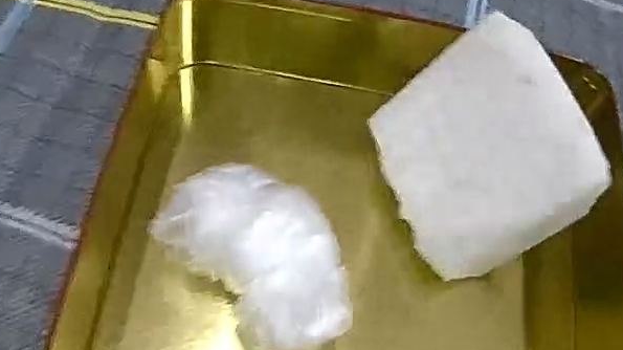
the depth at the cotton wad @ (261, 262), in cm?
19.1 cm
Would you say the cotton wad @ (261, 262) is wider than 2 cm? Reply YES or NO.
YES
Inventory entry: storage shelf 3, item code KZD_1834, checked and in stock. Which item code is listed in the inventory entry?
The item code is KZD_1834.
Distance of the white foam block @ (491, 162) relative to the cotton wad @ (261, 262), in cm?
8.5 cm
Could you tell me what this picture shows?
A shiny gold tray on a grey cloth with pale lines holds a chunky white block and a soft-looking, bunched-up white wad.
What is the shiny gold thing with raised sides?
It is a tray.
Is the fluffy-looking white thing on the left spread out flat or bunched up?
It is bunched up.
